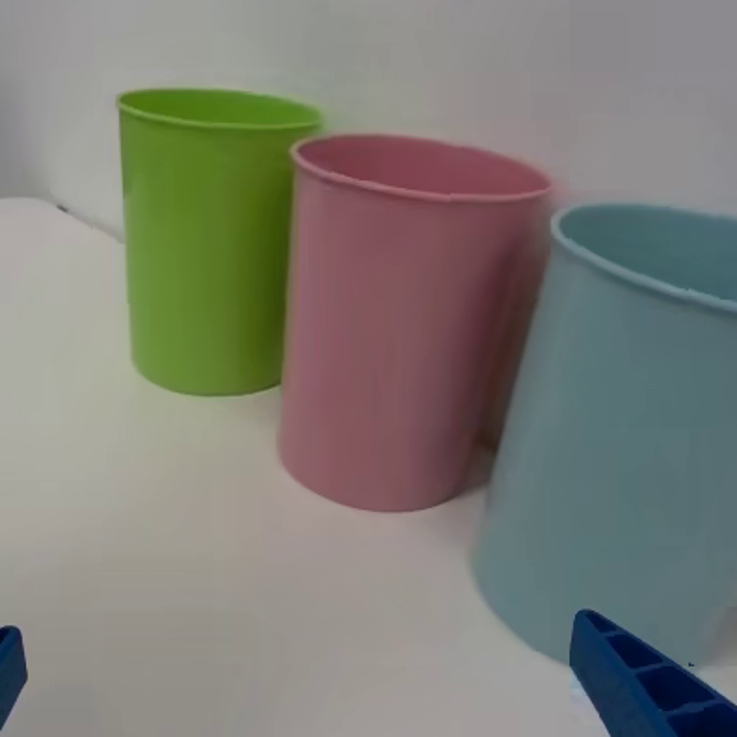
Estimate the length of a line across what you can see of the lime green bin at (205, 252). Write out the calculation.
Physical span ≈ 26.7 cm
Edges: (219, 90), (219, 395)
Span in the image = 395 - 90 = 305 px
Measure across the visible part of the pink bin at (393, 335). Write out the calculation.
Physical span ≈ 26.5 cm
Edges: (404, 510), (424, 140)
Span in the image = √((424 - 404)² + (510 - 140)²) = 371 px
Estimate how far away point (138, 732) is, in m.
0.349
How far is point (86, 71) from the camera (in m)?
0.850
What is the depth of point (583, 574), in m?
0.379
